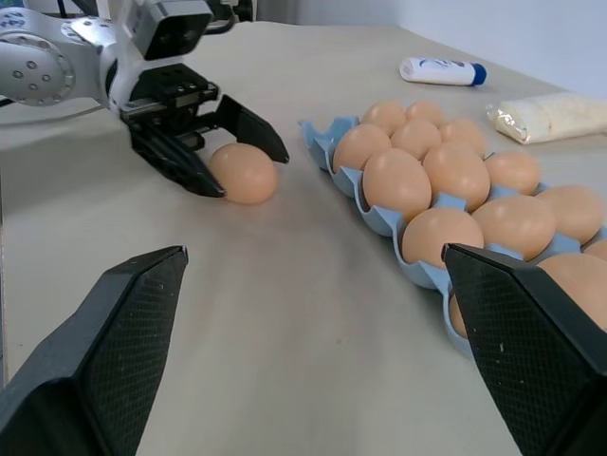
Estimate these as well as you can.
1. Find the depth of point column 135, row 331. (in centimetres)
Looks like 7.1 centimetres.
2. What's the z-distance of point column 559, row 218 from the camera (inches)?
Around 9.2 inches.
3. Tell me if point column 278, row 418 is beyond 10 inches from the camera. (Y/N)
N
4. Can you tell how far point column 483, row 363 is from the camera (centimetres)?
Looks like 8.3 centimetres.
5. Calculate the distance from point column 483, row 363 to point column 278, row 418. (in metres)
~0.101 metres
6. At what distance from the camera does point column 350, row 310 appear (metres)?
Estimated at 0.206 metres.
